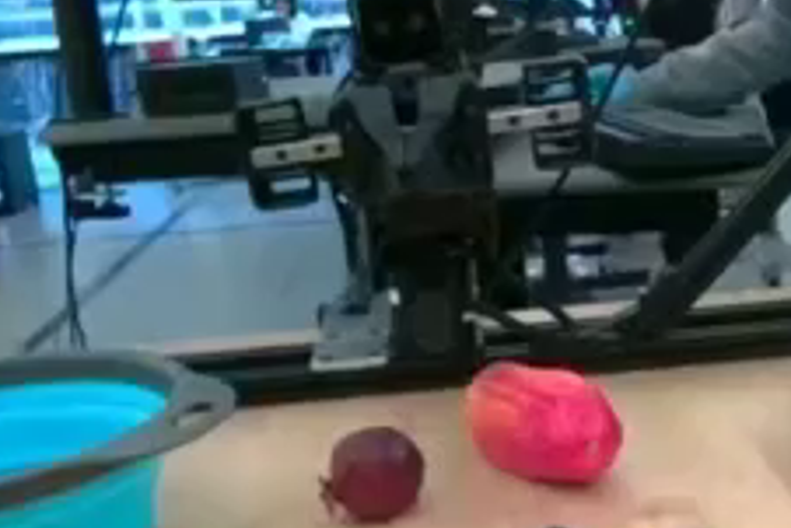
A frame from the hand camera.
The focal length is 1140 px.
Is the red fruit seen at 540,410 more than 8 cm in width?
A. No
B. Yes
A.
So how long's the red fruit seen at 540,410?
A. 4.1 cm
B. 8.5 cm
B.
